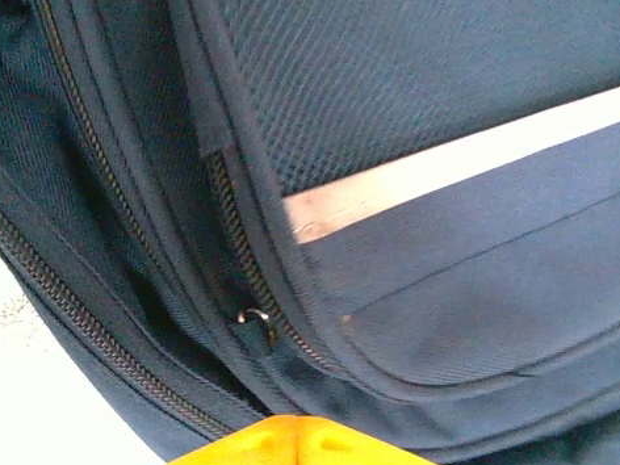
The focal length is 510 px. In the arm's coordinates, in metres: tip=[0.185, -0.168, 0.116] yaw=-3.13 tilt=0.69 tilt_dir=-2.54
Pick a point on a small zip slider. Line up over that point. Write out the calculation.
Small zip slider: pixel (252, 314)
Going straight down, the gripper lands at: (202, 378)
Gap right in the image ≈ 0.007 m
Gap up in the image ≈ 0.018 m
Image right, in the arm's axes = (cos(yaw), sin(yaw)) = (cos(-3.13), sin(-3.13)) = (-1.000, -0.012)
Image up, in the arm's axes = (-sin(yaw), cos(yaw)) = (0.012, -1.000)
Move = gap right × image right + gap up × image up = 0.007 × (-1.000, -0.012) + 0.018 × (0.012, -1.000) = (-0.007, -0.018) m
Target = tip + move = (0.185, -0.168) + (-0.007, -0.018) = (0.178, -0.186) m
Distance to move = √((-0.007)² + (-0.018)²) = 0.019 m
Already lined up (within 0.02 m)? 0.019 < 0.02, so yes
